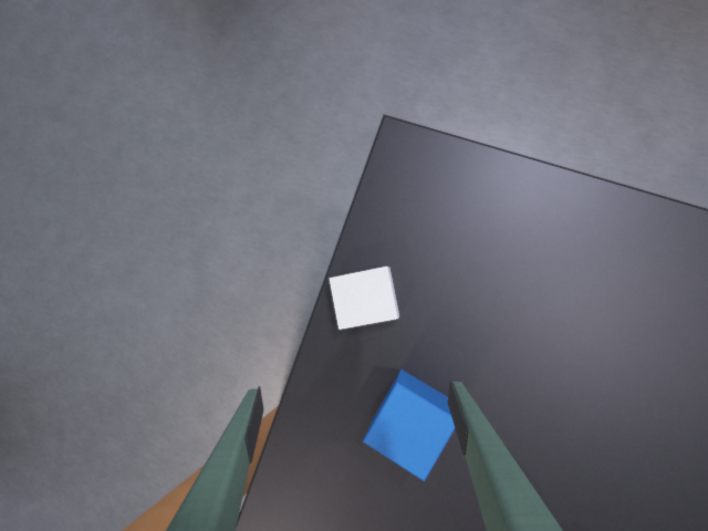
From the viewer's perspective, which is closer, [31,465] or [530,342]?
[530,342]

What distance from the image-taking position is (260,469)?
0.28m

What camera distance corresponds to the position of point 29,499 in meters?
1.27

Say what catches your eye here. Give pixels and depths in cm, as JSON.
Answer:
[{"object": "block", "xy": [364, 298], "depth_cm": 25.2}]

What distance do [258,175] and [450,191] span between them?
1.00 metres

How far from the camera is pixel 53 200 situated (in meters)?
1.30

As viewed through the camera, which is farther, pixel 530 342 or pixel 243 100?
pixel 243 100

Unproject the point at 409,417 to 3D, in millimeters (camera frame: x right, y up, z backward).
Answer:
(30, -81, -223)

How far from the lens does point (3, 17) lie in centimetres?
136.6

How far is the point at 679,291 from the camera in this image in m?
0.24

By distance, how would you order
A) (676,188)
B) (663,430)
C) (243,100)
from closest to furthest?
1. (663,430)
2. (676,188)
3. (243,100)

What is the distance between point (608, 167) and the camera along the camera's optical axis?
102.6 cm

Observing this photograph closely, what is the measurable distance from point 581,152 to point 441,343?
38.81 inches

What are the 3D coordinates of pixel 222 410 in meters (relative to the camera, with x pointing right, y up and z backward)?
(-0.365, -0.405, -1.174)

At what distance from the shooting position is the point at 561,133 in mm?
1049

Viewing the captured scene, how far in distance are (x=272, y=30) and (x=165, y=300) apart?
0.83 m

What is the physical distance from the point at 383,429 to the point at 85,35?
1591 mm

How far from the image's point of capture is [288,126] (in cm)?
117.7
